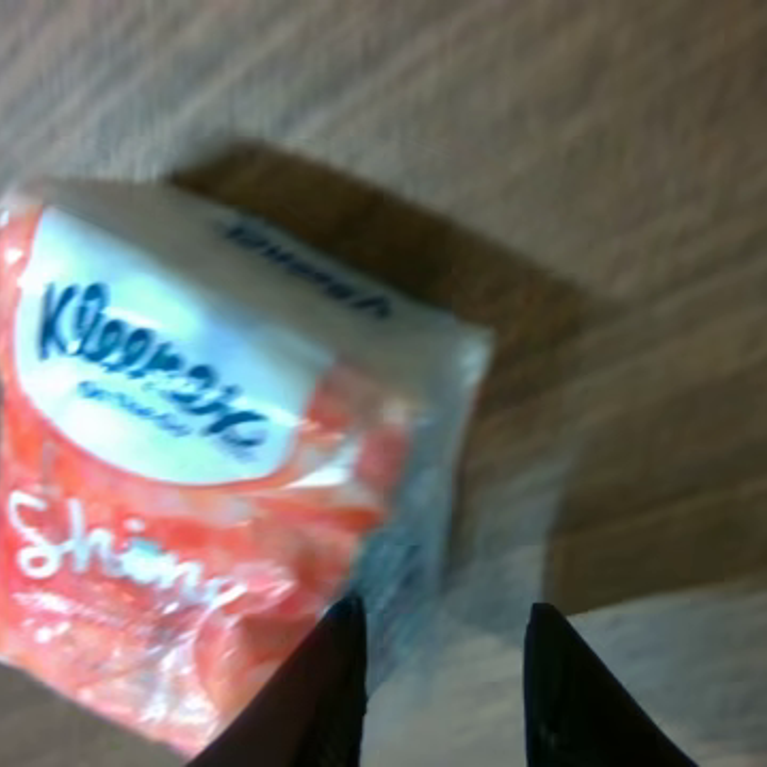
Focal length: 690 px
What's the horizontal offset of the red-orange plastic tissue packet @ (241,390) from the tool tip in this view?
left 0.023 m
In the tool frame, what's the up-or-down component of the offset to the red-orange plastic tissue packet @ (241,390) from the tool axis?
up 0.038 m
